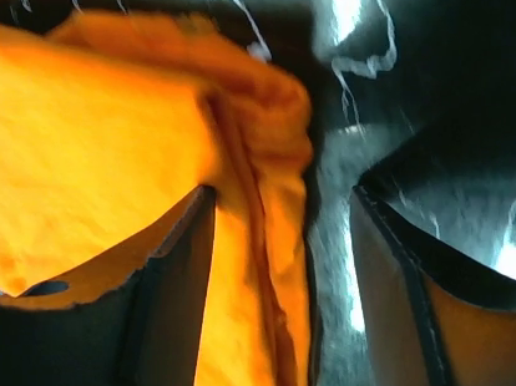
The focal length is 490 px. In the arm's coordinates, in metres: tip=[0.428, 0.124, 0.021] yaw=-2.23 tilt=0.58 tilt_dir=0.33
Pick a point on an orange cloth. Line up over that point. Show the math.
Orange cloth: pixel (59, 141)
Spot straight below the gripper: (284, 190)
Error right in the picture ~ -0.084 m
Error up in the picture ~ 0.001 m
Picture right, in the arm's axes = (cos(yaw), sin(yaw)) = (cos(-2.23), sin(-2.23)) = (-0.612, -0.790)
Picture up, in the arm's axes = (-sin(yaw), cos(yaw)) = (0.790, -0.612)
Move = error right * picture right + error up * picture up = -0.084 * (-0.612, -0.790) + 0.001 * (0.790, -0.612) = (0.052, 0.066) m
New position = tip + move = (0.428, 0.124) + (0.052, 0.066) = (0.480, 0.190) m
Distance to move = sqrt(0.052**2 + 0.066**2) = 0.084 m
Lined up already (within 0.02 m)? 0.084 >= 0.02, so no
